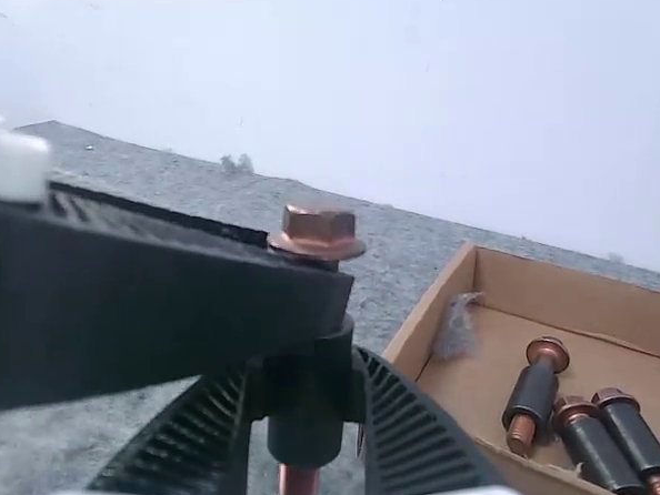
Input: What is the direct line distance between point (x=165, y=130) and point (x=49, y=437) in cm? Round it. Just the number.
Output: 45
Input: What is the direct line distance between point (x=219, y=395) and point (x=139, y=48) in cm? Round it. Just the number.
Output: 57
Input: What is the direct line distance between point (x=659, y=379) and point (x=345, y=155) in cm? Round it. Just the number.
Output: 32
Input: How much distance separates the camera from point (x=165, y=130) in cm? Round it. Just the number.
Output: 60
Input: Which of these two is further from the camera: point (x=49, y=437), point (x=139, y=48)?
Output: point (x=139, y=48)
